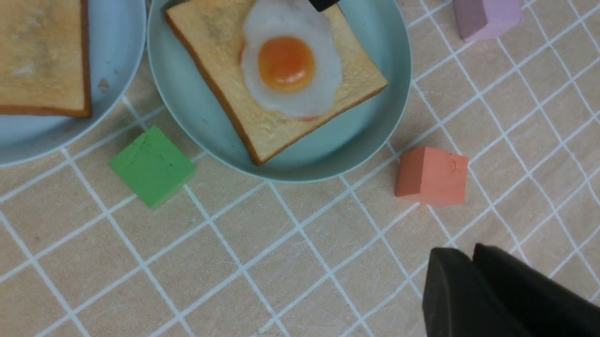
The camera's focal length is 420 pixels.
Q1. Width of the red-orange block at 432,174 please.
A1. Just about 4.8 centimeters.

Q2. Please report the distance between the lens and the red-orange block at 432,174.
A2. Close to 29.7 centimeters.

